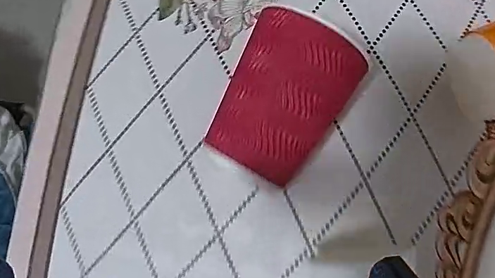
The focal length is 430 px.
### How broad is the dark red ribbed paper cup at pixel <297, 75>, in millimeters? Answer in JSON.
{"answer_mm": 71}

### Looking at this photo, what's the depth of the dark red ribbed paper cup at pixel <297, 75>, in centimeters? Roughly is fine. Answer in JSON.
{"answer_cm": 26}

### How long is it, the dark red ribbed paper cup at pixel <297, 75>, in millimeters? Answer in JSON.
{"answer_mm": 104}

